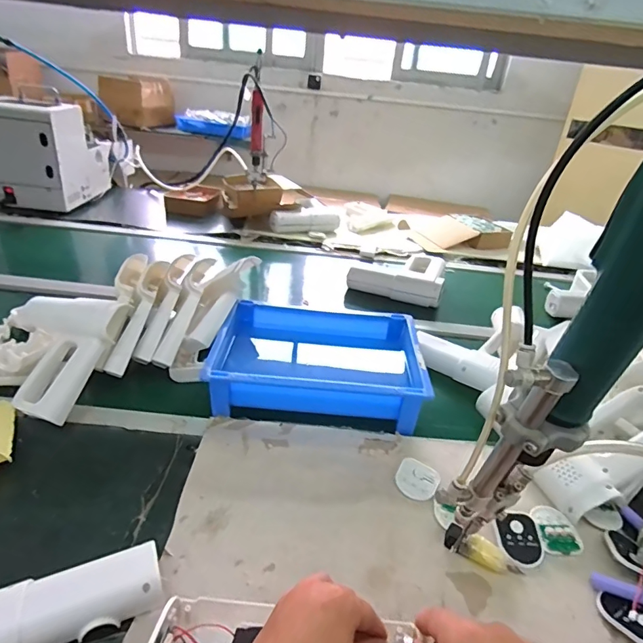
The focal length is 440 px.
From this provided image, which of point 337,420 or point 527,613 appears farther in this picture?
point 337,420

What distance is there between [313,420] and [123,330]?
0.308 meters

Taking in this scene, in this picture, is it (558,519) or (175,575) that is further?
(558,519)

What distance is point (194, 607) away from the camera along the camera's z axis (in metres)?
0.376

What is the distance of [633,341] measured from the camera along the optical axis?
0.216 m

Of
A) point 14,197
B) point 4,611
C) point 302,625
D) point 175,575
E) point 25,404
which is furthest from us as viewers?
point 14,197

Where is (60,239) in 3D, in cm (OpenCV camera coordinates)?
(-82.7, -26.0, 139.0)

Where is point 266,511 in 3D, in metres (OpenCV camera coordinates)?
(-0.062, 0.213, 0.494)

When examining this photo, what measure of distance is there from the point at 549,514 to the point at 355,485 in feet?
0.764

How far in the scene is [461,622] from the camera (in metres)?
0.278

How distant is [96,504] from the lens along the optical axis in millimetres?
490

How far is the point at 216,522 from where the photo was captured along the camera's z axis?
1.566 ft

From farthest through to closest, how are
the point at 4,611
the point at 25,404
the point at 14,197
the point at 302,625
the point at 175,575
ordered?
the point at 14,197 → the point at 25,404 → the point at 175,575 → the point at 4,611 → the point at 302,625

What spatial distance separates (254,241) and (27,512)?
87.8cm

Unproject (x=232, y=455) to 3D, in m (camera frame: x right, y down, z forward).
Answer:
(-0.111, 0.167, 0.549)

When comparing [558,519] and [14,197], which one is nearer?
[558,519]

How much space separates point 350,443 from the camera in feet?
1.940

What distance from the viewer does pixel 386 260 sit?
1.212 m

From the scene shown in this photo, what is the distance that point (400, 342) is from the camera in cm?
76.9

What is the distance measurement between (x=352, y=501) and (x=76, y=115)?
4.478ft

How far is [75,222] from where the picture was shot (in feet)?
4.444

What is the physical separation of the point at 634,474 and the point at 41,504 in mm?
681

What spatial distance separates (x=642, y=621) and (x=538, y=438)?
0.340 metres
